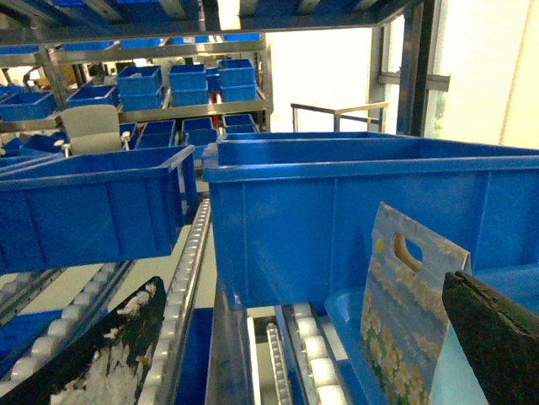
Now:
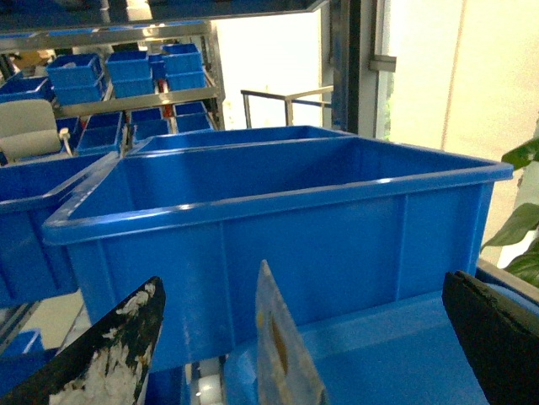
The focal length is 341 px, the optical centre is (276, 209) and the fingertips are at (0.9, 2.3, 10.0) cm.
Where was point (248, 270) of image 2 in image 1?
[349, 225]
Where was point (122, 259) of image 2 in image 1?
[254, 203]
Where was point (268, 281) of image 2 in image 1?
[391, 213]
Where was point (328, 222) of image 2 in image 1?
[420, 189]
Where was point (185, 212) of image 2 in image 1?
[311, 167]
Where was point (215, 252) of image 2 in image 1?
[326, 205]
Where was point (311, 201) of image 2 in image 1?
[410, 168]
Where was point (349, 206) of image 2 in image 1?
[439, 177]
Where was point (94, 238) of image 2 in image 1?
[242, 180]
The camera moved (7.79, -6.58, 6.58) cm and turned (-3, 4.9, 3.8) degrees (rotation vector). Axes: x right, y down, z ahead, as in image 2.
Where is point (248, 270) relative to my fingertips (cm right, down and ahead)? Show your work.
In image 1: (349, 225)
Lens distortion: small
With the camera's turn undone = (349, 225) rotated by (3, -4.9, -3.8) degrees = (319, 203)
Parallax in x = 319 - 248 = 71 px
Pixels from centre = 319 - 276 = 43 px
Depth = (focal length * move right - pixels from centre * move ahead) / parallax = (341 * 7.79 - 43 * 6.58) / 71 = (2656.39 - 282.94) / 71 = 2373.45 / 71 = 33.4 cm
Right of the camera = (x - centre x) * depth / focal length = (248 - 276) * 33.4 / 341 = -2.7 cm
Down from the camera = (y - centre y) * depth / focal length = (270 - 209) * 33.4 / 341 = 6.0 cm
Offset = (right, down, depth) - fingertips = (-2.7, 6.0, 33.4) - (0.9, 2.3, 10.0) = (-3.6, 3.7, 23.4) cm
If I closed now, would that point be between the fingertips? no
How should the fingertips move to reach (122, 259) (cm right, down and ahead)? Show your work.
In image 1: (254, 203)
Lens distortion: small
With the camera's turn undone = (254, 203) rotated by (3, -4.9, -3.8) degrees = (223, 187)
Parallax in x = 223 - 122 = 101 px
Pixels from centre = 223 - 276 = -53 px
Depth = (focal length * move right - pixels from centre * move ahead) / parallax = (341 * 7.79 - (-53) * 6.58) / 101 = (2656.39 - (-348.74)) / 101 = 3005.13 / 101 = 29.8 cm
Right of the camera = (x - centre x) * depth / focal length = (122 - 276) * 29.8 / 341 = -13.5 cm
Down from the camera = (y - centre y) * depth / focal length = (259 - 209) * 29.8 / 341 = 4.4 cm
Offset = (right, down, depth) - fingertips = (-13.5, 4.4, 29.8) - (0.9, 2.3, 10.0) = (-14.4, 2.1, 19.8) cm
If I closed now, would that point be between the fingertips? no
